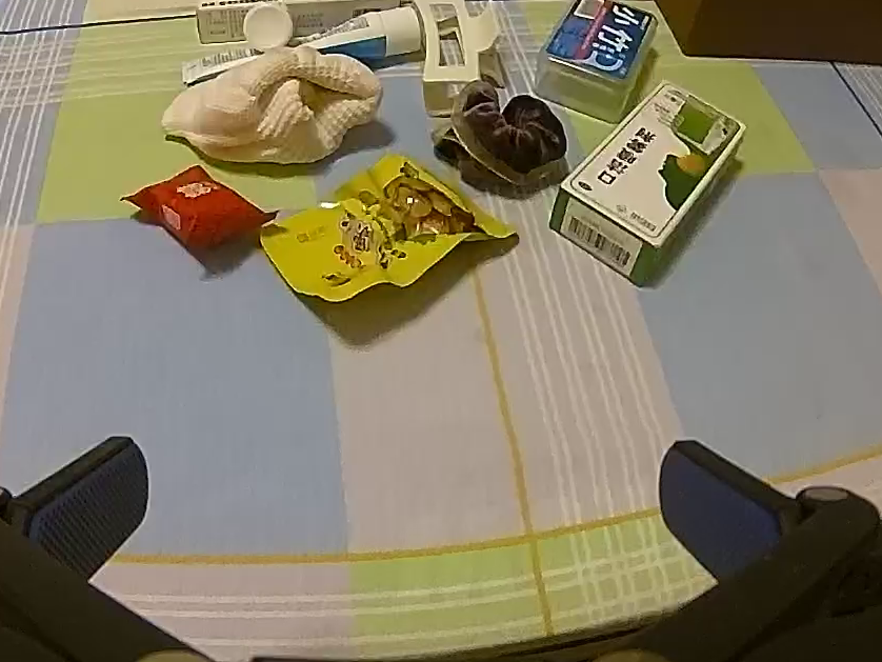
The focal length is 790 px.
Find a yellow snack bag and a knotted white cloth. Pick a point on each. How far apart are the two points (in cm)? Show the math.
Yellow snack bag: at (386, 243), depth: about 35.6 cm
Knotted white cloth: at (274, 106), depth: about 37.1 cm
Gap in the image plane: about 8.6 cm
Depth gap = 37.1 - 35.6 = 1.5 cm
Total distance = sqrt(gap in the image plane^2 + depth gap^2) = sqrt(8.6^2 + 1.5^2) = 8.7 cm
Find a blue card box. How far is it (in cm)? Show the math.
Location: (597, 54)
Edge pixels: (549, 37), (643, 72)
Apparent size = sqrt((643 - 549)^2 + (72 - 37)^2) = 100 px
Actual size: about 5.7 cm
Depth = focal length * actual size / apparent size = 790 * 5.7 / 100 = 45.0 cm
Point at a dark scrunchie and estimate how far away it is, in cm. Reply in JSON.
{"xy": [510, 135], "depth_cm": 37.7}
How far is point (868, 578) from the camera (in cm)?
7.6
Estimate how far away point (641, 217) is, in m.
0.353
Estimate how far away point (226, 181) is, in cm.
39.5
